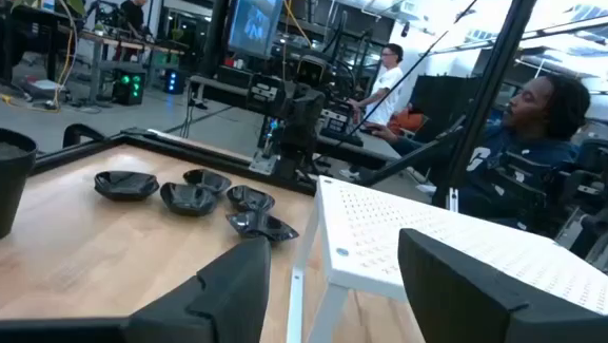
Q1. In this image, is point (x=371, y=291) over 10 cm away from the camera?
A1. yes

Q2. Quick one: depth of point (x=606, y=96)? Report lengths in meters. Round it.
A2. roughly 4.15 m

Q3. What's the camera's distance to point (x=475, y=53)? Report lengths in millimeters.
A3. roughly 4243 mm

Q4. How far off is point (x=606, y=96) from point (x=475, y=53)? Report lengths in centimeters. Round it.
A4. roughly 163 cm

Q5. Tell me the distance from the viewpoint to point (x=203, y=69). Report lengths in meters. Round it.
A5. roughly 1.17 m

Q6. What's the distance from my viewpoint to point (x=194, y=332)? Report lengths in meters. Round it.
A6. roughly 0.05 m

